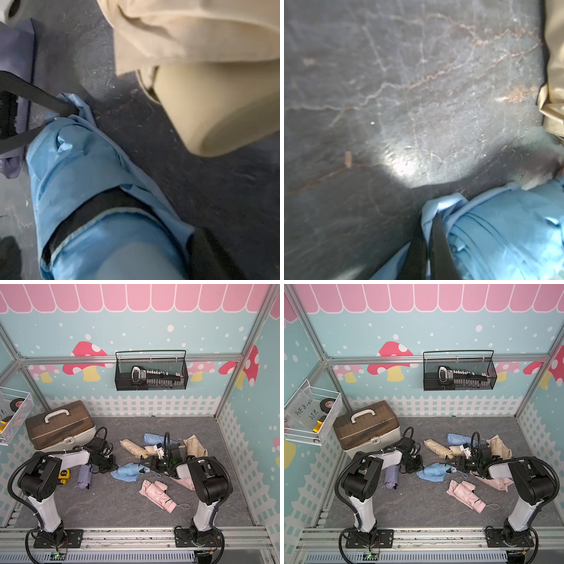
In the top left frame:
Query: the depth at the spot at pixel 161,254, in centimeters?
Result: 8.5 cm
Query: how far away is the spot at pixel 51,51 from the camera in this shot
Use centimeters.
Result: 30.6 cm
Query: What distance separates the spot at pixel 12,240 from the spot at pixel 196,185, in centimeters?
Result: 8.4 cm
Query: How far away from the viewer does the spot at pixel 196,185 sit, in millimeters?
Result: 144 mm
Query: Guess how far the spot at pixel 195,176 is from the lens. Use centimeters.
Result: 14.5 cm
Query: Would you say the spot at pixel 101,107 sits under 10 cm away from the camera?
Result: no
